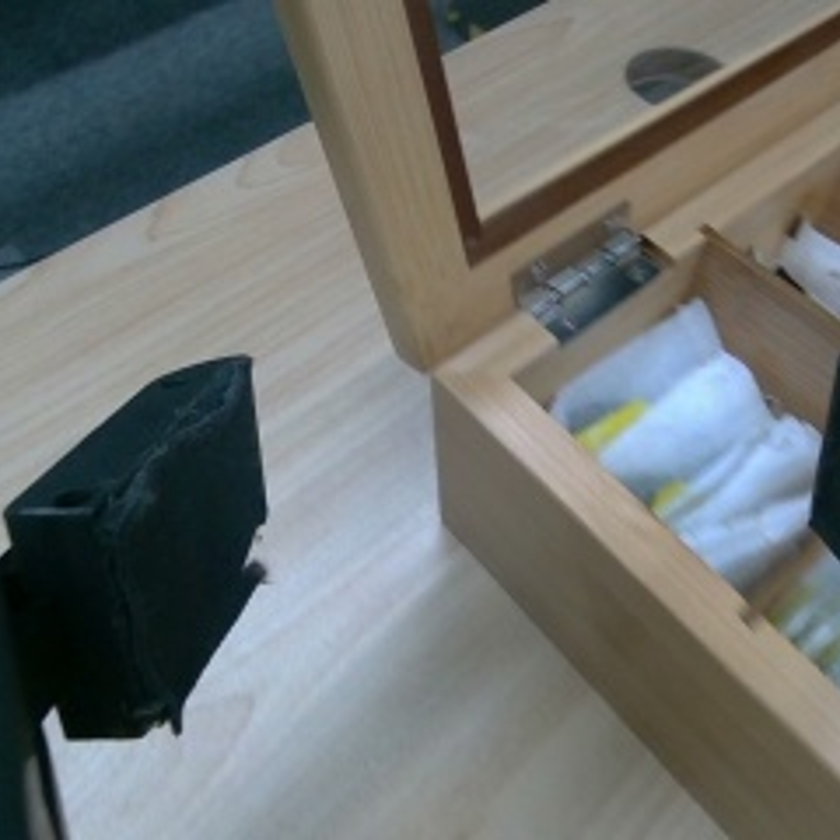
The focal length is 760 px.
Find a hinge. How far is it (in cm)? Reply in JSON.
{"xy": [596, 271], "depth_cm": 18.2}
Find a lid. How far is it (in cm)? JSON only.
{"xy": [589, 113], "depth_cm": 33.3}
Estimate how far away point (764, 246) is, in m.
0.217
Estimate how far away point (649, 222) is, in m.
0.190
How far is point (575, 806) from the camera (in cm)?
18.6
